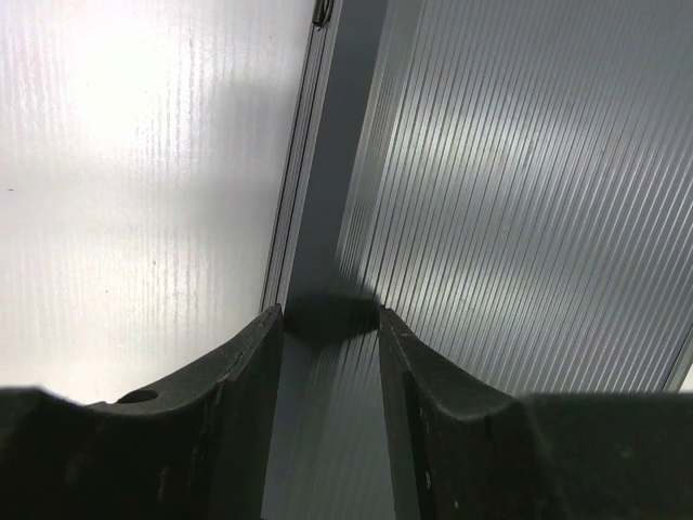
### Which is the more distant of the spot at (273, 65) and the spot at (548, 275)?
spot at (273, 65)

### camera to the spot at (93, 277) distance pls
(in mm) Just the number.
214

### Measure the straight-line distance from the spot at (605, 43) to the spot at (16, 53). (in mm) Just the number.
235

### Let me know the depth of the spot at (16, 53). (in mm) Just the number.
179

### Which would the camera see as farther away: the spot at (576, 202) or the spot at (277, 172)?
spot at (277, 172)

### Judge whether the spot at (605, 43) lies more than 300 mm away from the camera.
No.

